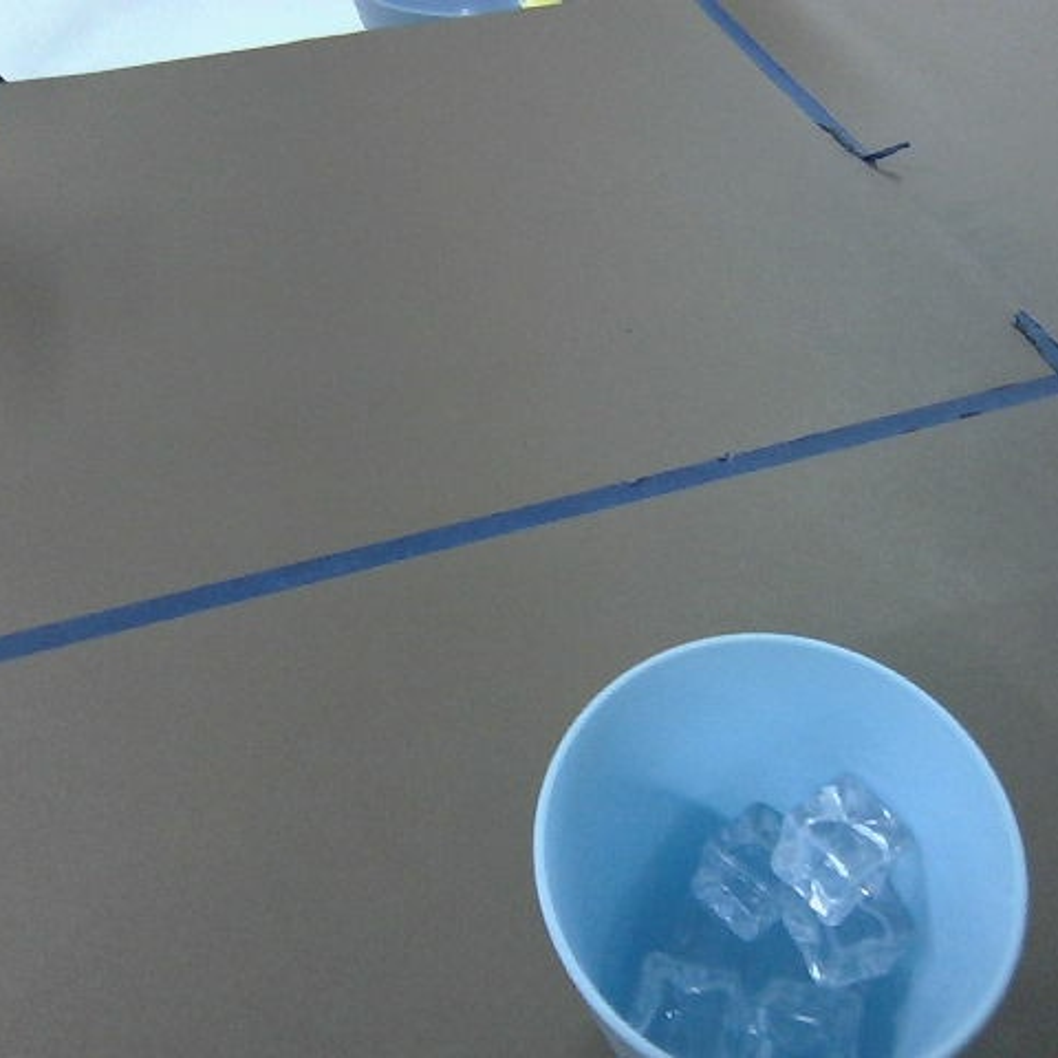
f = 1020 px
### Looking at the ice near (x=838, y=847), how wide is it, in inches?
0.9 inches

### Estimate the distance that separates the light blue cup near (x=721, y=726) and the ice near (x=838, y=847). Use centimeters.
3.2 centimeters

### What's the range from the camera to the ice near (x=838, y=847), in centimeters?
19.7 centimeters

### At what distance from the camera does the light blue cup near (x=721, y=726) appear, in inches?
7.8 inches

